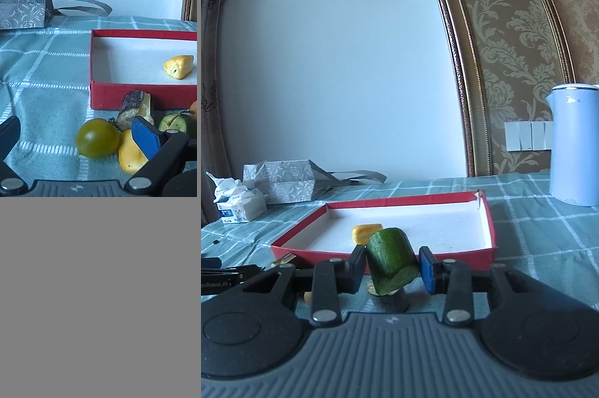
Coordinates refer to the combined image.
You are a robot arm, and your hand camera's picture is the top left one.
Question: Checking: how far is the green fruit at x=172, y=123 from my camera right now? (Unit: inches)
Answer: Looks like 6.7 in.

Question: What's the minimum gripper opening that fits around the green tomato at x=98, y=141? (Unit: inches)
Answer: About 1.4 in.

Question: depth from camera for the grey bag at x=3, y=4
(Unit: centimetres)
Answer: 47.2 cm.

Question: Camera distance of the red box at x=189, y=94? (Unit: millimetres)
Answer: I'd estimate 211 mm.

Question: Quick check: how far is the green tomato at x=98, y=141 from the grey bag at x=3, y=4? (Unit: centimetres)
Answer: I'd say 41.6 cm.

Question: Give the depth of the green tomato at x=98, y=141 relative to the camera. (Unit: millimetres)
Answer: 162 mm, roughly.

